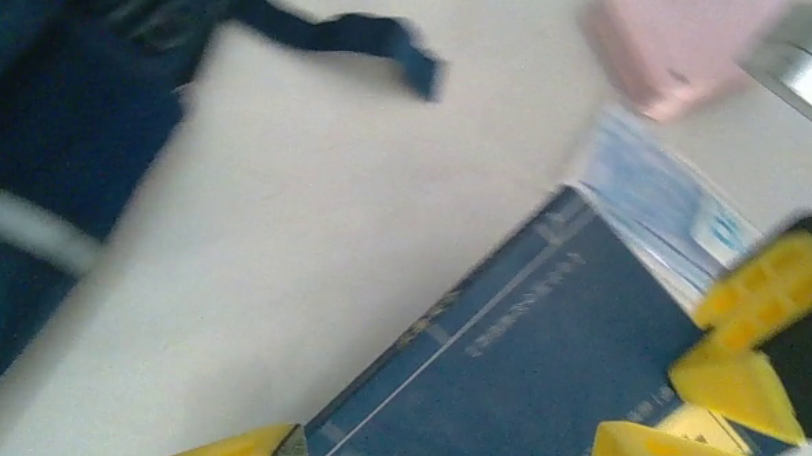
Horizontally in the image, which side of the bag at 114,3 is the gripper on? right
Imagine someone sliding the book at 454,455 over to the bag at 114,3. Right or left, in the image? left
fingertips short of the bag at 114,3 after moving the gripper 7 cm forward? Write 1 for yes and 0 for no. 1
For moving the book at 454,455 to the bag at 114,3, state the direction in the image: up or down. up
